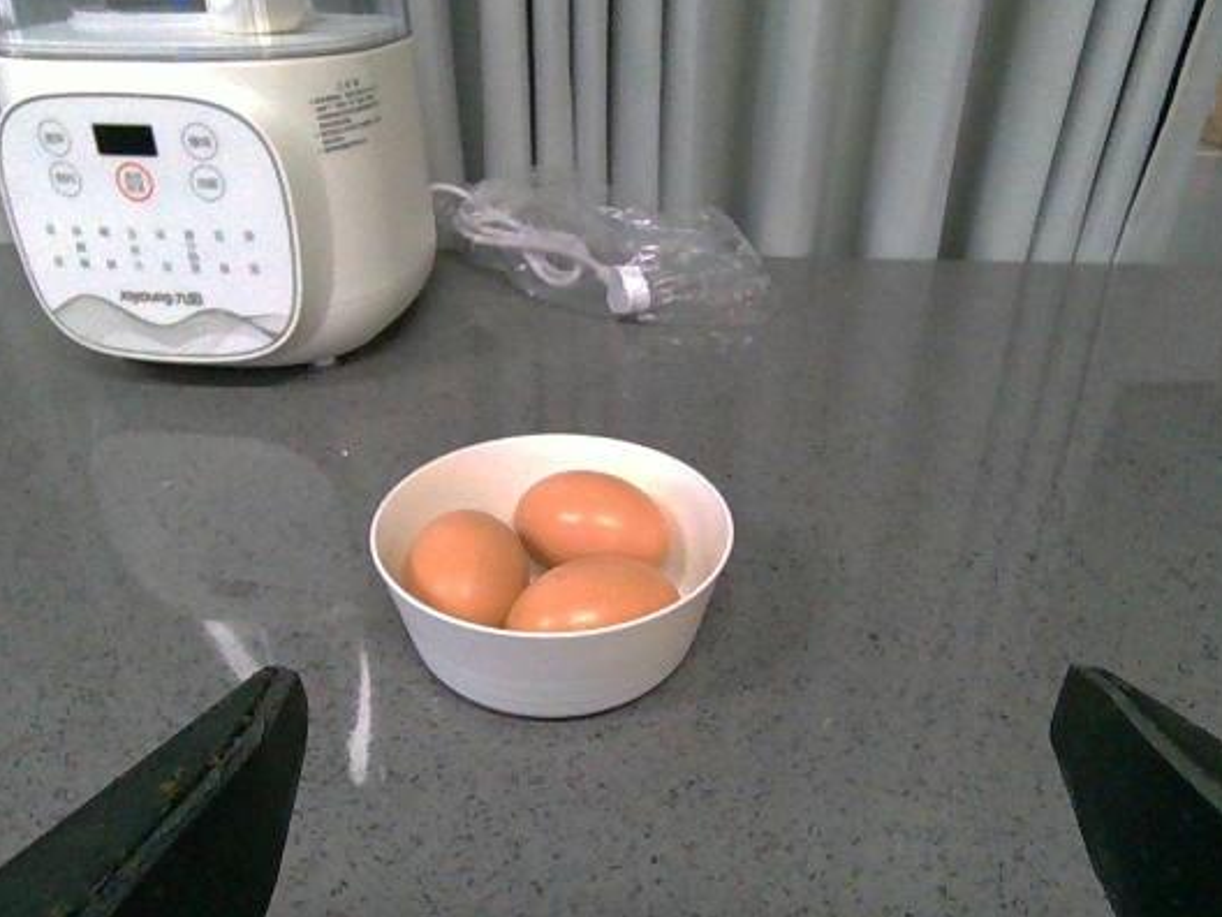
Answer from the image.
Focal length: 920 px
Input: What does the brown egg at pixel (x=593, y=591) measure lengthwise? A rough figure will do.
Output: ~5 centimetres
